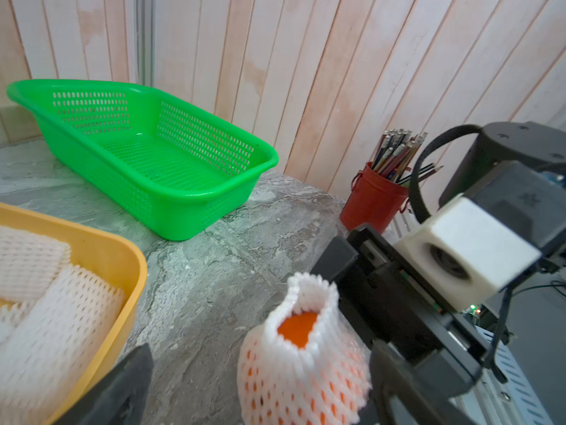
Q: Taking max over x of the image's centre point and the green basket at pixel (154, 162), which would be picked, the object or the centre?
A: The centre.
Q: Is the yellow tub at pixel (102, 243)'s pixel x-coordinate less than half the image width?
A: Yes.
